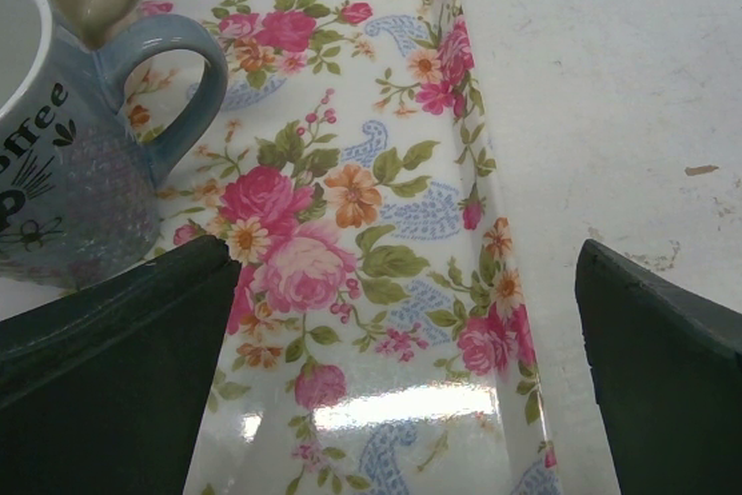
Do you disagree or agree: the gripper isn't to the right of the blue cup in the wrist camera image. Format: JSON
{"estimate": "disagree"}
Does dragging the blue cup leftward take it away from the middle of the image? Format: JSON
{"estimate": "yes"}
